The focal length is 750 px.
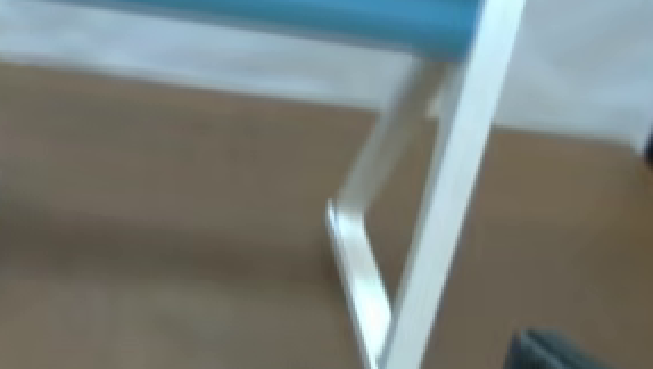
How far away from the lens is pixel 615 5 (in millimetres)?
749

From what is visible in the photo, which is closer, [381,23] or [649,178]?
[381,23]

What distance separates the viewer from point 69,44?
2.142 ft

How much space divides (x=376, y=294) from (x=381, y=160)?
0.09m

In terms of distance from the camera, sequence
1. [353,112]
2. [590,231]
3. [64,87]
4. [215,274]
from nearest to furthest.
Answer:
[215,274] → [64,87] → [590,231] → [353,112]

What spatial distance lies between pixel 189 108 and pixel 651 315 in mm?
403

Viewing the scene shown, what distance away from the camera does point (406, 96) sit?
0.47 m

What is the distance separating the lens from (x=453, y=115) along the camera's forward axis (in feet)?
1.31

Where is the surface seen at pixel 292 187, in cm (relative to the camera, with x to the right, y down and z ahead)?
(-3.0, 0.2, 62.1)

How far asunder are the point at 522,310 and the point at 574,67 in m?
0.30

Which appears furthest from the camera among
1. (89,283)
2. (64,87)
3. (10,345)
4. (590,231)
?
(590,231)

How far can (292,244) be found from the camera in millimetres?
568

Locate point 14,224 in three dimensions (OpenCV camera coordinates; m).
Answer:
(-0.218, 0.029, 0.498)

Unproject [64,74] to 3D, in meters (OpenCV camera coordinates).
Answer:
(-0.244, -0.102, 0.662)

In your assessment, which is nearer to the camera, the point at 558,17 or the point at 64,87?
the point at 64,87

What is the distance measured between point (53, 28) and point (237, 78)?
180mm

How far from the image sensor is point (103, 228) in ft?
1.71

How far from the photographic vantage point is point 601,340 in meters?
0.58

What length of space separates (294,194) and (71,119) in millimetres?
199

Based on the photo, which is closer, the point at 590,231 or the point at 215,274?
the point at 215,274

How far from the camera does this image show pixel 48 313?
1.482 ft

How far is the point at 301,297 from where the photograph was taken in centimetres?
52.9

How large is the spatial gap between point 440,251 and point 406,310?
43 mm
